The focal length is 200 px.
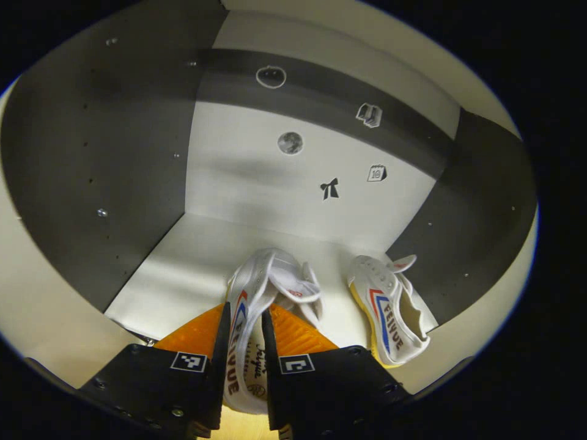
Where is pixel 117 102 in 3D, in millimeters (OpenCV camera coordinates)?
(-125, -106, 74)

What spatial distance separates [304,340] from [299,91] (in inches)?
12.67

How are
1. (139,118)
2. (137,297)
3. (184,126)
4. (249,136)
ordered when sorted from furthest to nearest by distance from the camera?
(249,136), (184,126), (137,297), (139,118)

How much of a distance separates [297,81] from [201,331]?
0.34 metres

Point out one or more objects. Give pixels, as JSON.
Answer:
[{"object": "shoe", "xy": [257, 305]}]

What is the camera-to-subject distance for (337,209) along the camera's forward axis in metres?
0.39

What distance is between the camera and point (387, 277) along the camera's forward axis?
225 mm

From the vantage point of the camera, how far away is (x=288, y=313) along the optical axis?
12.4 centimetres

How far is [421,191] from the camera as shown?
367mm

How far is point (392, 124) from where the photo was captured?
273mm

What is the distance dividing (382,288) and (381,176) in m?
0.23

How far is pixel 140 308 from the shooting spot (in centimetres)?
13.3

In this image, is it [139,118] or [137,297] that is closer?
[139,118]

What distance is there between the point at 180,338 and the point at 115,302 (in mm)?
134

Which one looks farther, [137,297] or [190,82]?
[190,82]

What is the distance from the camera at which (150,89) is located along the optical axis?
0.11m

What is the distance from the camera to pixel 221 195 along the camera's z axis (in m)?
0.35

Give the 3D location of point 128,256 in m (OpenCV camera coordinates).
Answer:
(-0.180, 0.048, 0.155)
